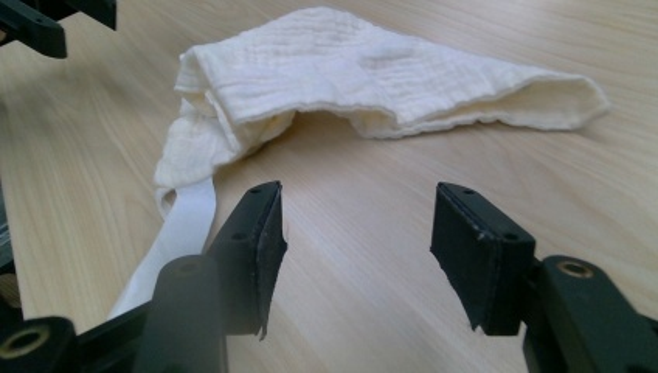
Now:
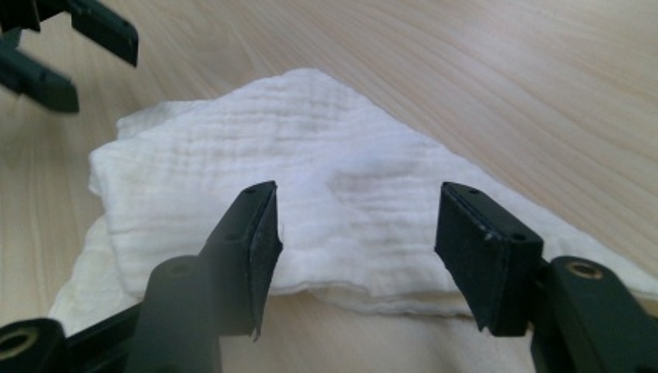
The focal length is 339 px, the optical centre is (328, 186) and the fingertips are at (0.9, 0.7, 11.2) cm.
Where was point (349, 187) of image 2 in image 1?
[372, 66]
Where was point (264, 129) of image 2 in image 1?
[306, 38]
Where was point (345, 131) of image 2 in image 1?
[361, 40]
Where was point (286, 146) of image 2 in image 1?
[321, 49]
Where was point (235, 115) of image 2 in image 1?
[284, 30]
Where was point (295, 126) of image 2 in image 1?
[326, 38]
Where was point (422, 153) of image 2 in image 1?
[417, 44]
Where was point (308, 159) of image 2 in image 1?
[338, 56]
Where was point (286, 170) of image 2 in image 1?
[324, 62]
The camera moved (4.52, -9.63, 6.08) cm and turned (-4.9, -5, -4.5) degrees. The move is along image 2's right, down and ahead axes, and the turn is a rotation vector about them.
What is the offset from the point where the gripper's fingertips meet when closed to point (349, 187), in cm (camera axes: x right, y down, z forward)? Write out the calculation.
Same point in image 1: (372, 66)
Lens distortion: small
Without the rotation = (372, 66) rotated by (4.9, 5, 4.5) degrees = (416, 35)
Shift in y = 35 − 187 = -152 px
Pixels from centre = 35 − 186 = -151 px
Depth = (focal length × move down − pixels from centre × move ahead) ÷ shift = (339 × (-9.63) − (-151) × 6.08) ÷ (-152) = (-3264.57 − (-918.08)) ÷ (-152) = -2346.49 ÷ (-152) = 15.4 cm
Right of the camera = (x − centre x) × depth ÷ focal length = (349 − 328) × 15.4 ÷ 339 = 1.0 cm
Down from the camera = (y − centre y) × depth ÷ focal length = (187 − 186) × 15.4 ÷ 339 = 0.0 cm
From the fingertips = (right, down, depth) − fingertips = (1.0, 0.0, 15.4) − (0.9, 0.7, 11.2) = (0.1, -0.7, 4.2) cm
Would the fingertips close on that exact spot? no
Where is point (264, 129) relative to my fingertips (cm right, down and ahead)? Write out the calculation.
Same point in image 1: (306, 38)
Lens distortion: small
Without the rotation = (306, 38) rotated by (4.9, 5, 4.5) degrees = (349, 2)
Shift in y = 2 − 129 = -127 px
Pixels from centre = 2 − 186 = -184 px
Depth = (focal length × move down − pixels from centre × move ahead) ÷ shift = (339 × (-9.63) − (-184) × 6.08) ÷ (-127) = (-3264.57 − (-1118.72)) ÷ (-127) = -2145.85 ÷ (-127) = 16.9 cm
Right of the camera = (x − centre x) × depth ÷ focal length = (264 − 328) × 16.9 ÷ 339 = -3.2 cm
Down from the camera = (y − centre y) × depth ÷ focal length = (129 − 186) × 16.9 ÷ 339 = -2.8 cm
From the fingertips = (right, down, depth) − fingertips = (-3.2, -2.8, 16.9) − (0.9, 0.7, 11.2) = (-4.1, -3.5, 5.7) cm
Would the fingertips close on that exact spot? no
